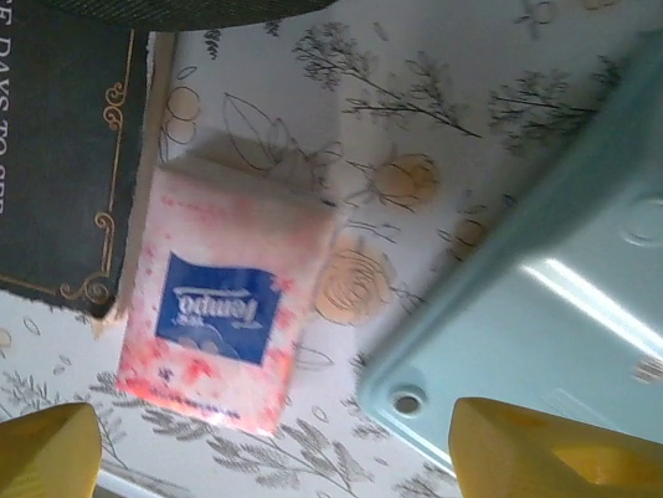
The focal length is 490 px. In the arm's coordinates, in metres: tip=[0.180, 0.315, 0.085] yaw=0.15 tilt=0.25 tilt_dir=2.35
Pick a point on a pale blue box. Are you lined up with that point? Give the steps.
Pale blue box: pixel (539, 313)
Going straight down, the gripper lands at: (296, 327)
Gap right in the image ≈ 0.065 m
Gap up in the image ≈ 0.004 m
Image right, in the arm's axes = (cos(yaw), sin(yaw)) = (cos(0.15), sin(0.15)) = (0.989, 0.149)
Image up, in the arm's axes = (-sin(yaw), cos(yaw)) = (-0.149, 0.989)
Move = gap right × image right + gap up × image up = 0.065 × (0.989, 0.149) + 0.004 × (-0.149, 0.989) = (0.064, 0.014) m
New position = tip + move = (0.180, 0.315) + (0.064, 0.014) = (0.244, 0.329) m
Length of the move = √(0.064² + 0.014²) = 0.066 m
Lined up (within 0.02 m)? 0.066 ≥ 0.02, so no
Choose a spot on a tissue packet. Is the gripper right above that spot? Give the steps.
Tissue packet: pixel (216, 308)
Going straight down, the gripper lands at: (296, 327)
Gap right in the image ≈ -0.022 m
Gap up in the image ≈ 0.005 m
Image right, in the arm's axes = (cos(yaw), sin(yaw)) = (cos(0.15), sin(0.15)) = (0.989, 0.149)
Image up, in the arm's axes = (-sin(yaw), cos(yaw)) = (-0.149, 0.989)
Move = gap right × image right + gap up × image up = -0.022 × (0.989, 0.149) + 0.005 × (-0.149, 0.989) = (-0.023, 0.002) m
New position = tip + move = (0.180, 0.315) + (-0.023, 0.002) = (0.157, 0.317) m
Length of the move = √((-0.023)² + 0.002²) = 0.023 m
Lined up (within 0.02 m)? 0.023 ≥ 0.02, so no
